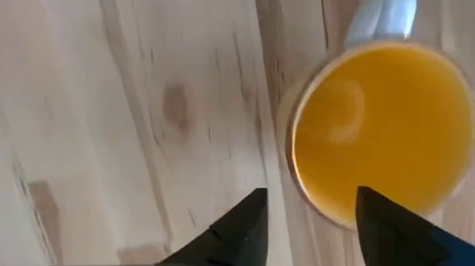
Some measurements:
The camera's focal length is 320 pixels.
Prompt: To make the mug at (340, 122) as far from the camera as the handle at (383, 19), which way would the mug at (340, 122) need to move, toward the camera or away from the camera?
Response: Toward the camera

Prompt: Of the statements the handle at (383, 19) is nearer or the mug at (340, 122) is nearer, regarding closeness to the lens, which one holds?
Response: The handle is nearer

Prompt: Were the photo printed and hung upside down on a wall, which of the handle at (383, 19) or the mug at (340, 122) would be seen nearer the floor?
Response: The handle

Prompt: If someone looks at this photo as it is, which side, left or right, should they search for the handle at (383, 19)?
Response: Right

